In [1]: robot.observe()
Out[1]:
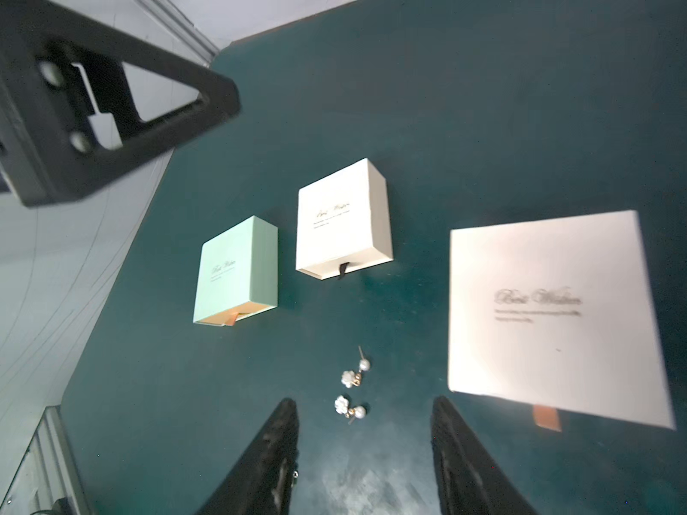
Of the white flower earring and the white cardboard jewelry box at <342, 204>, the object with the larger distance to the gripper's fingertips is the white cardboard jewelry box.
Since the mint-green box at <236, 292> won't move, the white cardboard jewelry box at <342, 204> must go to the left in the image to meet it.
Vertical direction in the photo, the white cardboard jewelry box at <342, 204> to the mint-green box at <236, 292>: down.
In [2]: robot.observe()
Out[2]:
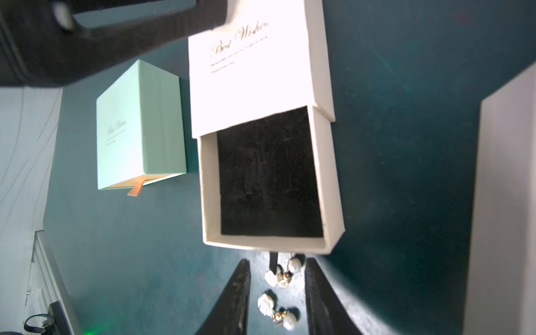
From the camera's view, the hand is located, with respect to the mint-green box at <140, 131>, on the right.
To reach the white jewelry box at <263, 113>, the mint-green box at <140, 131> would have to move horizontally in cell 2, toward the right.
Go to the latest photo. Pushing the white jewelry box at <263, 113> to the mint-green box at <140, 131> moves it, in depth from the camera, farther
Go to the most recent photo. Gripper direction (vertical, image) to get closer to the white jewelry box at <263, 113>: up.
